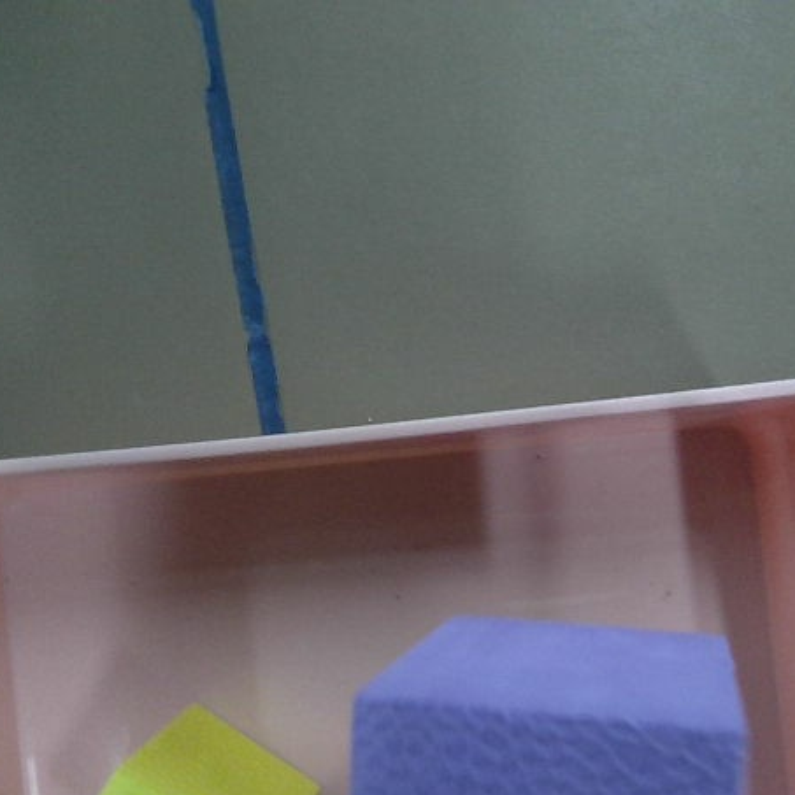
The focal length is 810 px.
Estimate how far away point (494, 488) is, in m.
0.32
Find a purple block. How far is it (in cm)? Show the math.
Position in the image: (509, 729)
Edges: (355, 730), (744, 730)
Apparent size = 744 - 355 = 389 px
True size ≈ 6.1 cm
Depth = focal length · true size / apparent size = 810 · 6.1 / 389 = 12.7 cm
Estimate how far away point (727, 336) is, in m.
0.32
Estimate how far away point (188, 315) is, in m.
0.33
